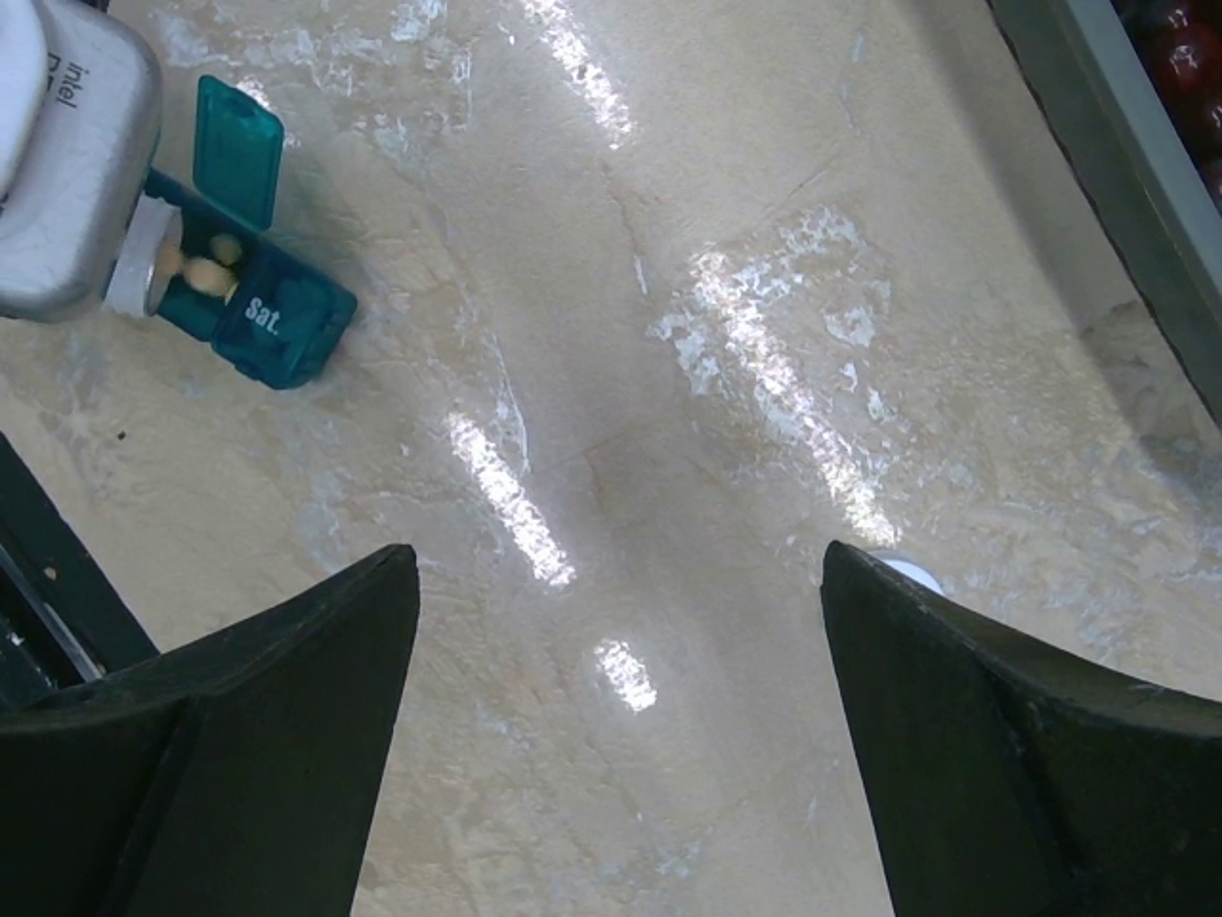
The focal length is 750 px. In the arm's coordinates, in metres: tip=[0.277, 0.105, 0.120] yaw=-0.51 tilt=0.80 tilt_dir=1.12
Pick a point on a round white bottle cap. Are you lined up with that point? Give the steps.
Round white bottle cap: at (138, 287)
Where the gripper would land, going straight down: (642, 496)
Offset right in the image ≈ -0.140 m
Offset up in the image ≈ 0.065 m
Image right, in the arm's axes = (cos(yaw), sin(yaw)) = (cos(-0.51), sin(-0.51)) = (0.873, -0.488)
Image up, in the arm's axes = (-sin(yaw), cos(yaw)) = (0.488, 0.873)
Move = offset right × image right + offset up × image up = -0.140 × (0.873, -0.488) + 0.065 × (0.488, 0.873) = (-0.091, 0.125) m
New position = tip + move = (0.277, 0.105) + (-0.091, 0.125) = (0.186, 0.230) m
Length of the move = √((-0.091)² + 0.125²) = 0.155 m
Lined up (within 0.02 m)? 0.155 ≥ 0.02, so no
